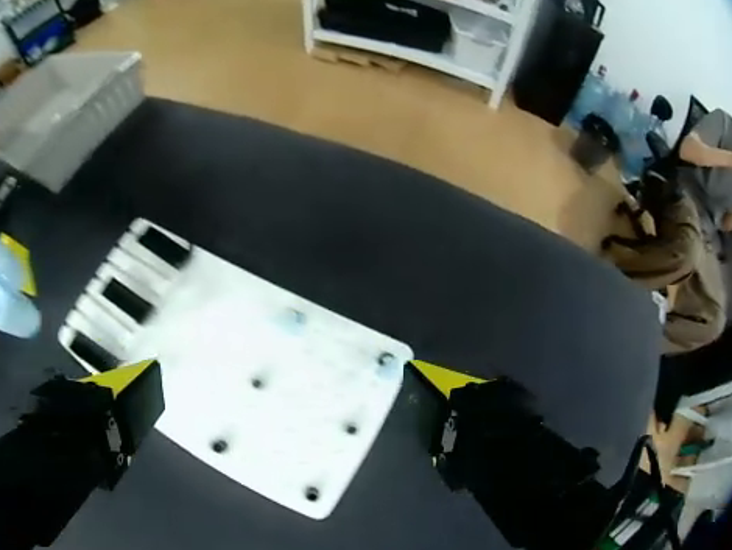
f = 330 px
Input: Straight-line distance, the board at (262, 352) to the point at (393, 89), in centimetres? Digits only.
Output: 171.3
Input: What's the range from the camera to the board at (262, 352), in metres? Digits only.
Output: 0.249
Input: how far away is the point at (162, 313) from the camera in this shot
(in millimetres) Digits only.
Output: 246
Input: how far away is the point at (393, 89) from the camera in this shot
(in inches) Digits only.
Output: 62.2
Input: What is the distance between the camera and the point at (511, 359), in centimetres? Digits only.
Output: 28.1
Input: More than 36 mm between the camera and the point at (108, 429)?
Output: Yep.
